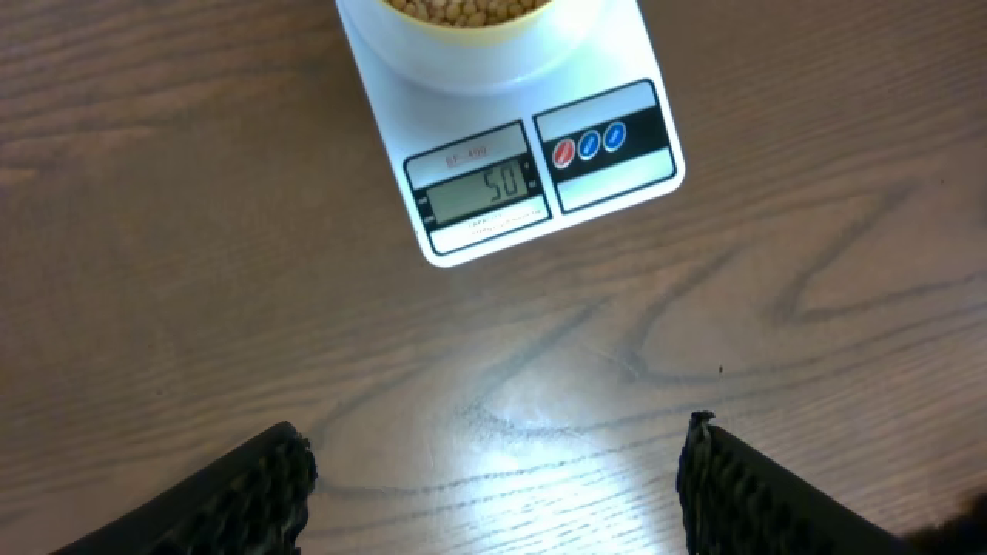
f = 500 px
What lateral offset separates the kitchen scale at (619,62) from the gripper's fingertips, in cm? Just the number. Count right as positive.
6.5
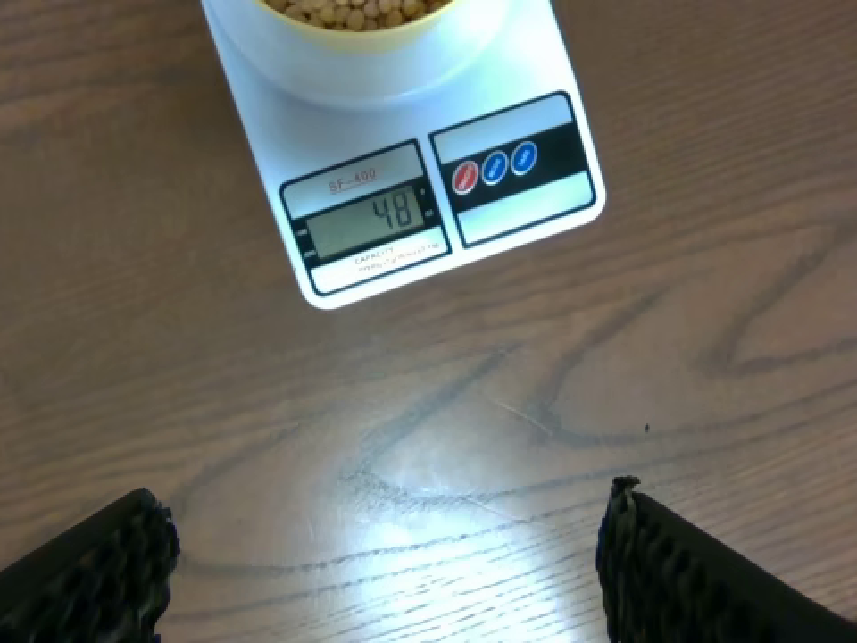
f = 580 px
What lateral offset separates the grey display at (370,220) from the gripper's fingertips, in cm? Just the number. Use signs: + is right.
-0.9
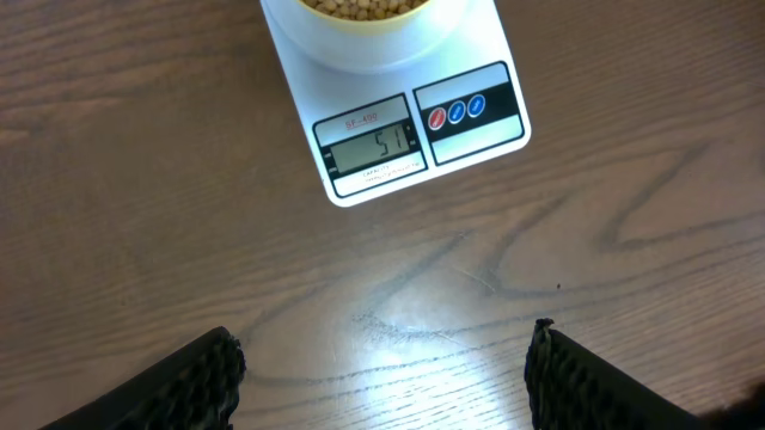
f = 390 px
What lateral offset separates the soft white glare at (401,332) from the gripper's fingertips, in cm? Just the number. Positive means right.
1.1
